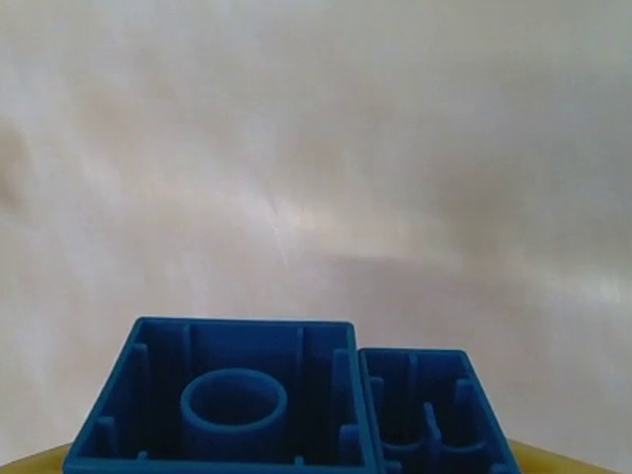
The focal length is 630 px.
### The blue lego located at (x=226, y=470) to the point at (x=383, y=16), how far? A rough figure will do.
13 cm

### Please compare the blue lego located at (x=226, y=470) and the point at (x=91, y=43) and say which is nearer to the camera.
the blue lego located at (x=226, y=470)

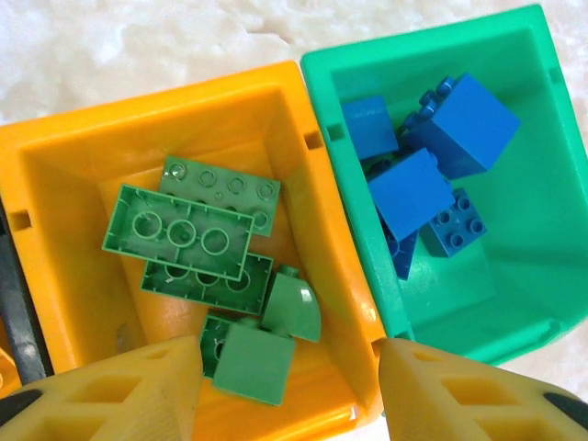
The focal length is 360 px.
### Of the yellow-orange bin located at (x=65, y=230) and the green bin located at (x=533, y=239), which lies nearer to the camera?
the yellow-orange bin

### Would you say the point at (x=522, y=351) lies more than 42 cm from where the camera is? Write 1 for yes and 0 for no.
0

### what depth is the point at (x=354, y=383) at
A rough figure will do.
18 cm

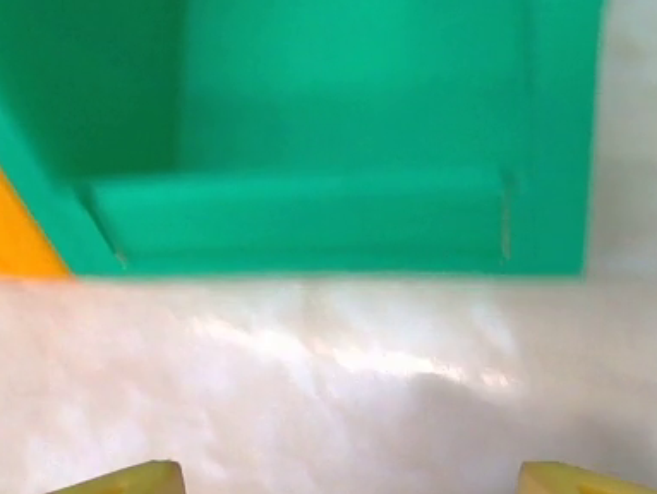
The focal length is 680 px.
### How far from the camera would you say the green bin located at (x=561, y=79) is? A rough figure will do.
10 cm

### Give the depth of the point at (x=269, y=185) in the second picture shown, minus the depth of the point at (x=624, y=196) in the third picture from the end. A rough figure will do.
4 cm

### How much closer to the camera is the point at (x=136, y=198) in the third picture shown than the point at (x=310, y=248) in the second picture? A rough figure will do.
3 cm

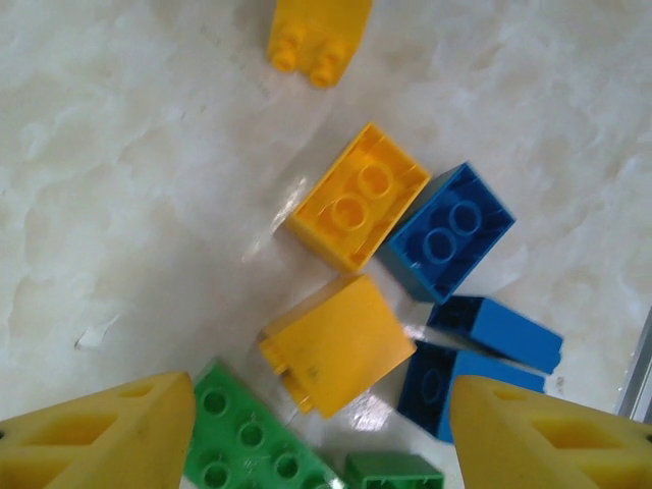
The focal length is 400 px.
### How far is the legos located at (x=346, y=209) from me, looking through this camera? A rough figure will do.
15 cm

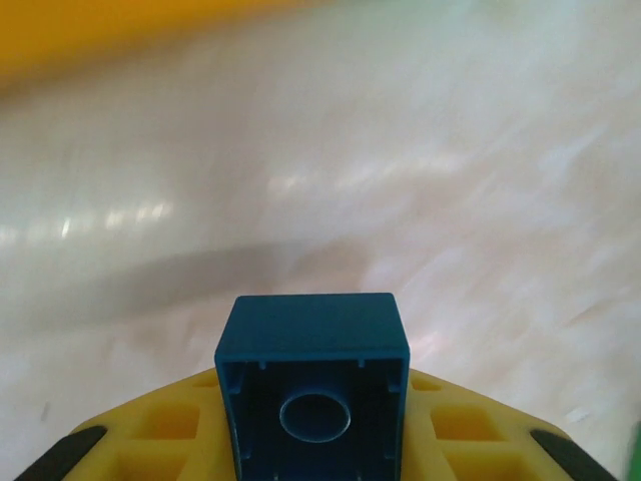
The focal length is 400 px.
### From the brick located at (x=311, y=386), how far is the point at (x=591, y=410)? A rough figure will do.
16 cm

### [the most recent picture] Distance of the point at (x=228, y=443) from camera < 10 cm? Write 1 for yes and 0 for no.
1

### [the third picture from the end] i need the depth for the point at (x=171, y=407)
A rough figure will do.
19 cm

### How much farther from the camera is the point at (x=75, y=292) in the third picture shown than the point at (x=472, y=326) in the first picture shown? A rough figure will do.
4 cm

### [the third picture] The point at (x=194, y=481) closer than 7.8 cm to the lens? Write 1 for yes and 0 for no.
0

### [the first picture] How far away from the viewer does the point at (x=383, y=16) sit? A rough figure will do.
16 cm

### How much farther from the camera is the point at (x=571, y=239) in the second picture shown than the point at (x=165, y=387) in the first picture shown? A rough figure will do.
9 cm

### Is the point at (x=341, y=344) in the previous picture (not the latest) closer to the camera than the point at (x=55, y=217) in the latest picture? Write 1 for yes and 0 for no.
0

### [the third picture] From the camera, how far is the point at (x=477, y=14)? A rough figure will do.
17 cm

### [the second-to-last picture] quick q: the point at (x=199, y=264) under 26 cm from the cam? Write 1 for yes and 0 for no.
1

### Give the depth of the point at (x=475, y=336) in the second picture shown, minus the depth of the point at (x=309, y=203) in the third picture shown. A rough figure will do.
6 cm

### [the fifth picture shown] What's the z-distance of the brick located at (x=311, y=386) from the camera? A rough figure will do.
7 cm

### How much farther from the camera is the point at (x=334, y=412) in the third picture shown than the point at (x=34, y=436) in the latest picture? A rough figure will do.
6 cm

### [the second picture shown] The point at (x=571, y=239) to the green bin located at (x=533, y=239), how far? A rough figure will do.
2 cm

